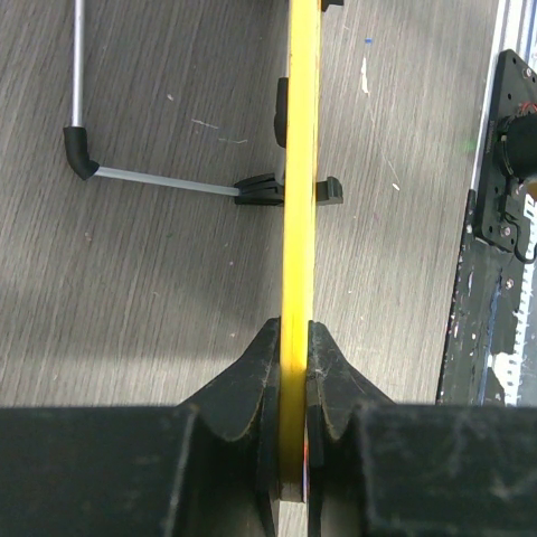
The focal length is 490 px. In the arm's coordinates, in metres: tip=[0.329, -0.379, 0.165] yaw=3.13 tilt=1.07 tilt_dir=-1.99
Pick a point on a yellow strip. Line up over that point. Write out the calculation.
Yellow strip: at (301, 257)
Where the gripper would land: (142, 316)
Offset right in the image ≈ -0.025 m, after correcting for the viewing angle (in raw pixels, the point is right of the landing spot)
Offset up in the image ≈ 0.018 m
Image right, in the arm's axes = (cos(yaw), sin(yaw)) = (cos(3.13), sin(3.13)) = (-1.000, 0.012)
Image up, in the arm's axes = (-sin(yaw), cos(yaw)) = (-0.012, -1.000)
Move = offset right * image right + offset up * image up = -0.025 * (-1.000, 0.012) + 0.018 * (-0.012, -1.000) = (0.025, -0.018) m
Goal = tip + move = (0.329, -0.379) + (0.025, -0.018) = (0.354, -0.397) m
Length of the move = sqrt(0.025^2 + (-0.018)^2) = 0.031 m
Lined up before the move (within 0.02 m)? 0.031 >= 0.02, so no
